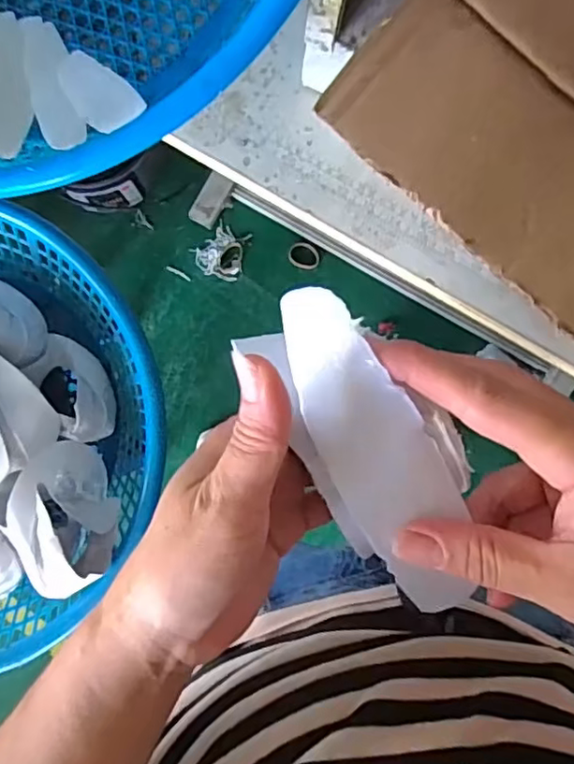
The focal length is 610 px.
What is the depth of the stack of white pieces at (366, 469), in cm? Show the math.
Edges: (286, 293), (469, 599)
True size ≈ 14.2 cm
Size in the image = √((469 - 286)² + (599 - 293)²) = 357 px
Distance = focal length × true size / size in the image = 610 × 14.2 / 357 = 24.3 cm
